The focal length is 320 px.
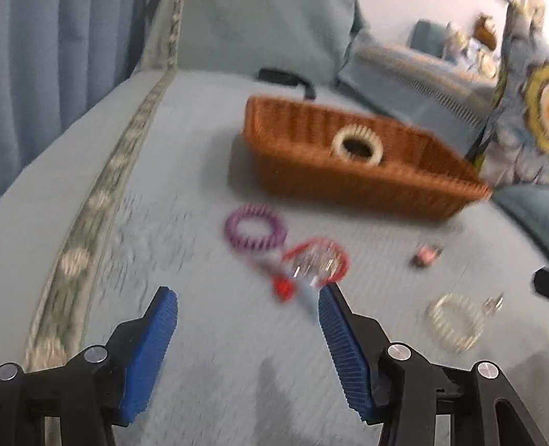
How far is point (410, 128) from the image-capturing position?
1.444ft

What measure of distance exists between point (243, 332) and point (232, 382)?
36 mm

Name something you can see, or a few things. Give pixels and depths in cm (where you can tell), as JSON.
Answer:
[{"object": "purple spiral ring", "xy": [255, 227]}, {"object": "pale bead bracelet", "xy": [454, 322]}, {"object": "brown wicker basket", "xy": [358, 177], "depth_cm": 28.2}, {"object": "pink star clip", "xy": [426, 257], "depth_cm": 26.5}, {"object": "cream spiral bracelet", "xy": [356, 144]}]

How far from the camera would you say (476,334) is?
209 millimetres

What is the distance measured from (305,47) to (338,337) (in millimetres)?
1191

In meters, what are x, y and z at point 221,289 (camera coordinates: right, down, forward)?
(-0.036, 0.046, 0.211)

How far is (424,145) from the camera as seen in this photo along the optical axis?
0.440 m

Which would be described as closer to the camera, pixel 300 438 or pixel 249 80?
pixel 300 438

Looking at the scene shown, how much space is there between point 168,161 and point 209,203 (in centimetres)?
9.9

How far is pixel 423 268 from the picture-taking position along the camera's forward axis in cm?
26.9

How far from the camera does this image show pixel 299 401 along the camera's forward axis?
0.505 ft

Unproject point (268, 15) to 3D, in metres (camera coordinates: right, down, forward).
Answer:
(-0.010, -0.759, 0.983)

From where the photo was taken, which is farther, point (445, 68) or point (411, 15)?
point (411, 15)

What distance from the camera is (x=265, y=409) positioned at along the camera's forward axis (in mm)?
148

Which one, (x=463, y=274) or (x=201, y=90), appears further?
(x=201, y=90)

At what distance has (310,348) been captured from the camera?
0.185m

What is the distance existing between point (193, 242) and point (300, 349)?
0.119 m

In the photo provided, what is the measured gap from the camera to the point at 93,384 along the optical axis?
0.192 feet
